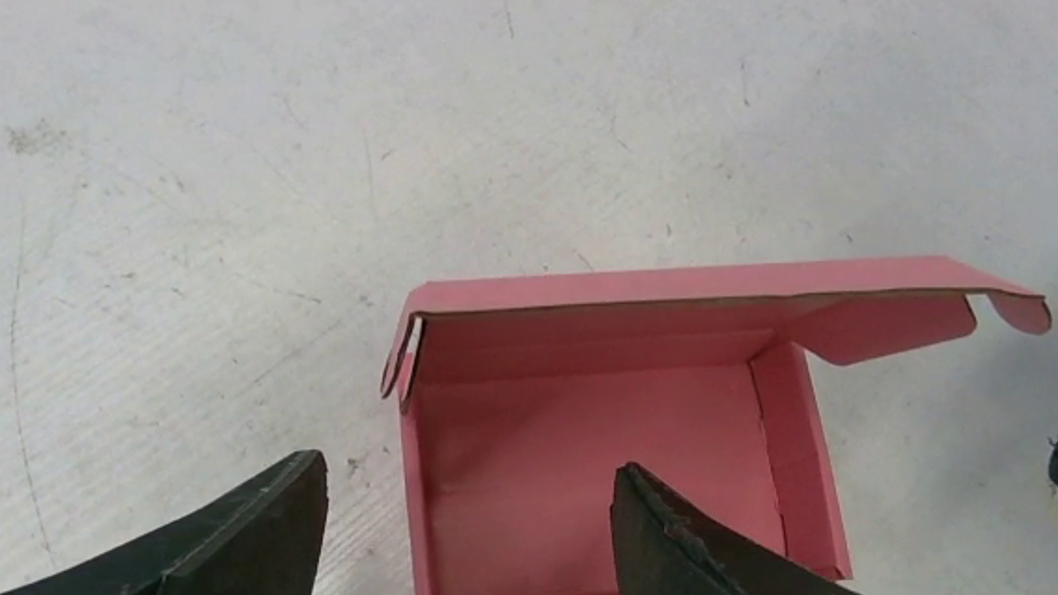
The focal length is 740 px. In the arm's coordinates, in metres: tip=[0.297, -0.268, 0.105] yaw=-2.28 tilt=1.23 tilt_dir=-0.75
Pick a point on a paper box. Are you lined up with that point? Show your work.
Paper box: at (538, 383)
Where the gripper would land if lowered vertically: (448, 537)
Offset right in the image ≈ 0.030 m
Offset up in the image ≈ 0.053 m
Image right, in the arm's axes = (cos(yaw), sin(yaw)) = (cos(-2.28), sin(-2.28)) = (-0.651, -0.759)
Image up, in the arm's axes = (-sin(yaw), cos(yaw)) = (0.759, -0.651)
Move = offset right * image right + offset up * image up = 0.030 * (-0.651, -0.759) + 0.053 * (0.759, -0.651) = (0.021, -0.057) m
Goal = tip + move = (0.297, -0.268) + (0.021, -0.057) = (0.318, -0.325) m
Distance to move = sqrt(0.021^2 + (-0.057)^2) = 0.061 m
Lined up (within 0.02 m)? 0.061 >= 0.02, so no
